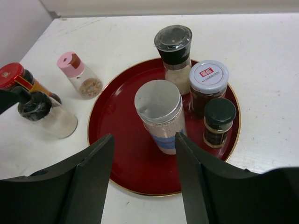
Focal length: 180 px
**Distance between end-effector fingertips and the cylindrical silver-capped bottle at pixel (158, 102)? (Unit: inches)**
About 3.1 inches from the cylindrical silver-capped bottle at pixel (158, 102).

